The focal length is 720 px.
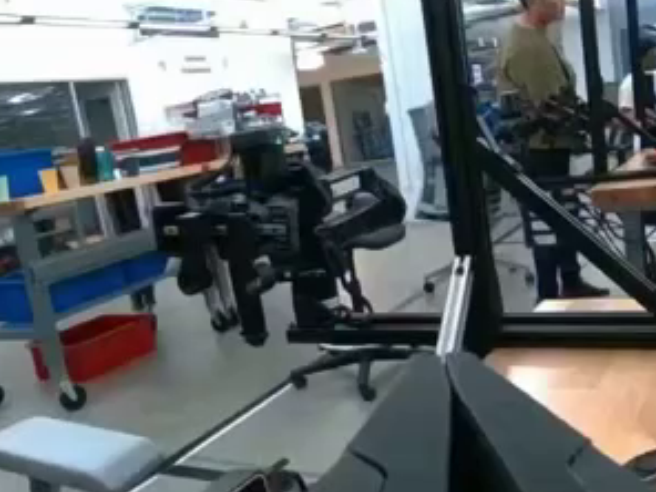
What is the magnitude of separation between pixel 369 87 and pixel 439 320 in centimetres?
479.3

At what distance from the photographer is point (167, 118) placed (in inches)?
223.52

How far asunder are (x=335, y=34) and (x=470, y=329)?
5.109 metres

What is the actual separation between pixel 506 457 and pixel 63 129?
5893 millimetres

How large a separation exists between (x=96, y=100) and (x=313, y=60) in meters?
1.673

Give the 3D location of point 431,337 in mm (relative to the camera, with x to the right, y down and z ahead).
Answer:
(128, 113, 865)

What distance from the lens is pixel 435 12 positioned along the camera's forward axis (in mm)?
777

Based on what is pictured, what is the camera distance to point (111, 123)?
560.4 centimetres

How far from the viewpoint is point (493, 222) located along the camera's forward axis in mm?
879

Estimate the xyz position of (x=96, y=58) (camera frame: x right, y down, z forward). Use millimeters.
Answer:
(-1703, -1388, 5504)

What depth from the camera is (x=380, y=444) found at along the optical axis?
73mm

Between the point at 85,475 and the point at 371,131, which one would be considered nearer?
the point at 85,475

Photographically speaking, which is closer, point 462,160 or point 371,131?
point 462,160

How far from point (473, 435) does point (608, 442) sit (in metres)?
0.525

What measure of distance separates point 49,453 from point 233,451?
202.6 centimetres

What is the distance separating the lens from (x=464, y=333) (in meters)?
0.815

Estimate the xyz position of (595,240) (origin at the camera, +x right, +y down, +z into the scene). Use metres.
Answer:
(0.289, -0.006, 0.750)

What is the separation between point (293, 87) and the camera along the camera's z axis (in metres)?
5.836

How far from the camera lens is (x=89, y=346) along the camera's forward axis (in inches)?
149.87

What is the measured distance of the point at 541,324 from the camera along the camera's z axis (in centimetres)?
81.2
